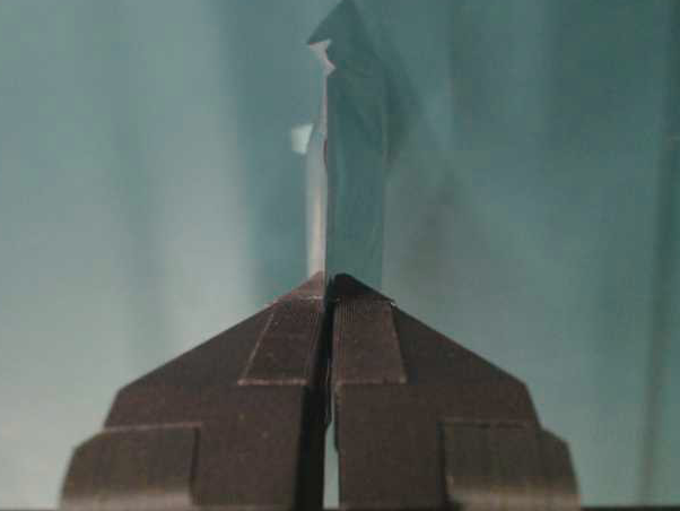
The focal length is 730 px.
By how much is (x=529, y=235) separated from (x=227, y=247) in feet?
0.434

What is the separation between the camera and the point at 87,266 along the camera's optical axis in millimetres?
335

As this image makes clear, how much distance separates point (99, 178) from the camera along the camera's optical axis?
319 millimetres

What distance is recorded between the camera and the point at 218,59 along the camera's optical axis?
0.296 meters

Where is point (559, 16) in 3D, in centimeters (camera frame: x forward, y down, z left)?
(28.1, -9.1, -8.4)

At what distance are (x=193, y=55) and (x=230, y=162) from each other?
0.045 m

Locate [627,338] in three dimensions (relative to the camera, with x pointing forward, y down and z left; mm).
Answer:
(330, 37, -130)

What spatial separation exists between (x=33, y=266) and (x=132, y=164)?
0.228 feet

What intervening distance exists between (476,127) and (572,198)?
0.169ft

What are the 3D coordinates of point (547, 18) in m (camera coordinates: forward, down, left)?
(0.282, -0.090, -0.079)

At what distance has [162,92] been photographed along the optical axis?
304 millimetres

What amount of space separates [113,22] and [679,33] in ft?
0.724

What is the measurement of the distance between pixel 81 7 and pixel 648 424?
309mm

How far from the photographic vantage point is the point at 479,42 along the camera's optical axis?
0.286 meters

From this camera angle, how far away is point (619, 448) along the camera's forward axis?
0.344m

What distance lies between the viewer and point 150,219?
1.067 ft

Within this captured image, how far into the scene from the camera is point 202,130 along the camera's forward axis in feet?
1.013

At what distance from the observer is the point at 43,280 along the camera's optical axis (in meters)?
0.337
